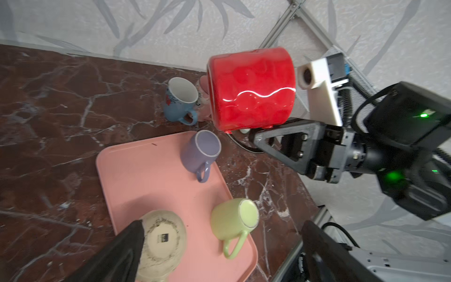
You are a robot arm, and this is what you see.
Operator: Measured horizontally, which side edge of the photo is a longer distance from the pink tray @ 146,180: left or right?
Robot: right
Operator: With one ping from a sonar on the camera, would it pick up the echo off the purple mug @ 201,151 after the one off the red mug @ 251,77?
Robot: yes
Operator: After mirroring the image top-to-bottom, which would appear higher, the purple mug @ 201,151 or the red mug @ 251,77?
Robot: the purple mug
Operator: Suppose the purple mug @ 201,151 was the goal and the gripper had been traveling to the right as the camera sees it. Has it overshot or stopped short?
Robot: overshot
